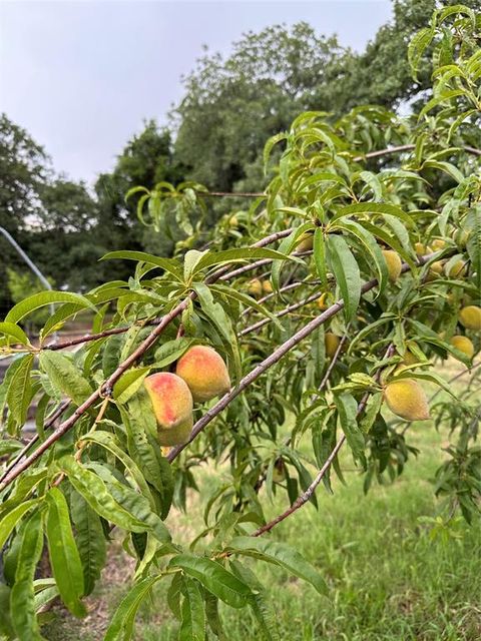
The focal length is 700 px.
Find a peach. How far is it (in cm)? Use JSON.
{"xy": [170, 407], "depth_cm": 65.1}
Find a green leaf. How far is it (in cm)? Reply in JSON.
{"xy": [64, 553], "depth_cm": 52.2}
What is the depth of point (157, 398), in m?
0.651
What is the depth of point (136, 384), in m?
0.626
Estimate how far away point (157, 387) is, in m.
0.657
